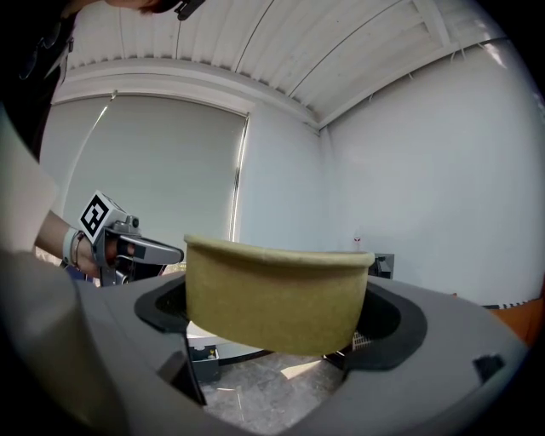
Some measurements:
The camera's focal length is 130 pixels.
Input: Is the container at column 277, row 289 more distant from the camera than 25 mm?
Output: Yes
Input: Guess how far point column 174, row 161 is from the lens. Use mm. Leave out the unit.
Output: 921
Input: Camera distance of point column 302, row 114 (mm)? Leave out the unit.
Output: 1399
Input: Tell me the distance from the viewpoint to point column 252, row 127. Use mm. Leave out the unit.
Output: 1126
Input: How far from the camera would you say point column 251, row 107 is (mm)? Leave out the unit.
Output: 1220
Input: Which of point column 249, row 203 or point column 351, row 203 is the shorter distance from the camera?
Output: point column 249, row 203
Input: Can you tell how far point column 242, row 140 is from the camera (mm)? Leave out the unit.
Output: 1259
